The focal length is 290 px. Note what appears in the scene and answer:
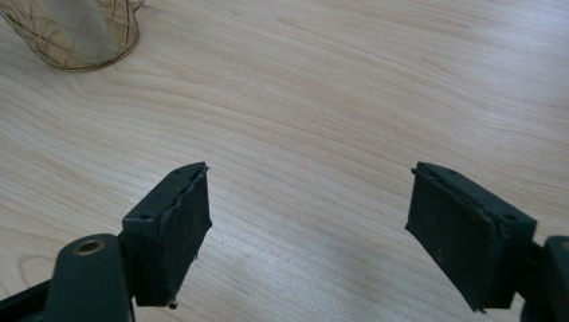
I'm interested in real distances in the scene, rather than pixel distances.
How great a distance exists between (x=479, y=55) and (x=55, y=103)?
0.960ft

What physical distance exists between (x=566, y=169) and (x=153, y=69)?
25.9cm

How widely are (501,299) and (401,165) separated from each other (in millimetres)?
99

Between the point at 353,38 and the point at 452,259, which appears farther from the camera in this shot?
the point at 353,38

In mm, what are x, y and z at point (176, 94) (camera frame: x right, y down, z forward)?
(-70, -43, 189)

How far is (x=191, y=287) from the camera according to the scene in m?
0.12

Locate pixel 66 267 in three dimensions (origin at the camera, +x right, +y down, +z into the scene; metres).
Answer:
(-0.043, 0.021, 0.057)

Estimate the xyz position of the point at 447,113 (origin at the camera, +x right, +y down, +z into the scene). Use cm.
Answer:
(10.2, -2.9, 18.1)

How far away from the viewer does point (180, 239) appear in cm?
7.5

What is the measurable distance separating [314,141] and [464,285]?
0.11 meters

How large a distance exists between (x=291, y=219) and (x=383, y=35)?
0.549 ft

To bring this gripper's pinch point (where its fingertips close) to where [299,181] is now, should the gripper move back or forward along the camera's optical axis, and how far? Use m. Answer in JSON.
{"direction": "forward", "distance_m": 0.041}

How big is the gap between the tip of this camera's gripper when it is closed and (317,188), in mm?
41

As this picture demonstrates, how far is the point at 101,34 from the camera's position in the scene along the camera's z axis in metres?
0.19

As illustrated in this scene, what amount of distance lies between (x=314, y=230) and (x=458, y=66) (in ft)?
0.53

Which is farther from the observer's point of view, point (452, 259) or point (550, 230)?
point (550, 230)

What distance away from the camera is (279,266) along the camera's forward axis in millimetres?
130

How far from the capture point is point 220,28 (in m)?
0.23

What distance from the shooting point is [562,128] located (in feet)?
0.57

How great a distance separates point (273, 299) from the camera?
0.12 metres

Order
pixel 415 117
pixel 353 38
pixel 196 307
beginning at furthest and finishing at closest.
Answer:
pixel 353 38 > pixel 415 117 > pixel 196 307

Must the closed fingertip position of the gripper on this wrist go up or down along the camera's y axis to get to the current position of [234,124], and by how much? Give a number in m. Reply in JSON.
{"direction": "up", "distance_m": 0.028}

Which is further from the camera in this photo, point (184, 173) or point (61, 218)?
point (61, 218)

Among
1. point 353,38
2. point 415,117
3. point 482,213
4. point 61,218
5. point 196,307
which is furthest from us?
point 353,38

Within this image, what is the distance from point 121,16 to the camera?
7.68 inches

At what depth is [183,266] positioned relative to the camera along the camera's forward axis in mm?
77

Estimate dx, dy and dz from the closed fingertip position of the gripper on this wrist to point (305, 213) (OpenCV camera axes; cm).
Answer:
(0.2, 2.0, 3.1)
